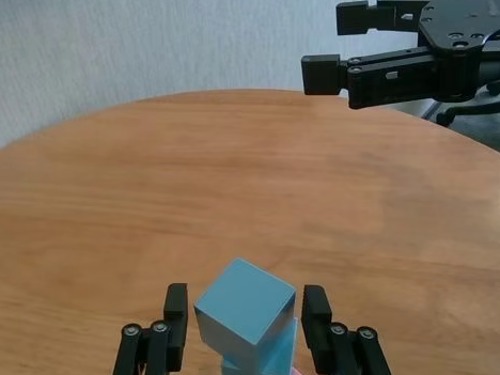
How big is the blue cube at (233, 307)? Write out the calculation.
Real size ≈ 3.5 cm
Edge pixels: (206, 291), (279, 335)
Size in the image = √((279 − 206)² + (335 − 291)²) = 85 px
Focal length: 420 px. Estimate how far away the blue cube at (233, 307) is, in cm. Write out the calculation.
Distance from the camera = focal length × real size ÷ size in the image = 420 × 3.5 ÷ 85 = 17.3 cm
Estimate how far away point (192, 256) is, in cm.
30.4
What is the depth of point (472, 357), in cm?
23.0
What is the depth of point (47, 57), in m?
0.44
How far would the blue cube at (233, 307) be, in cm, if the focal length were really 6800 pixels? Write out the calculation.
Distance from the camera = focal length × real size ÷ size in the image = 6800 × 3.5 ÷ 85 = 280.0 cm
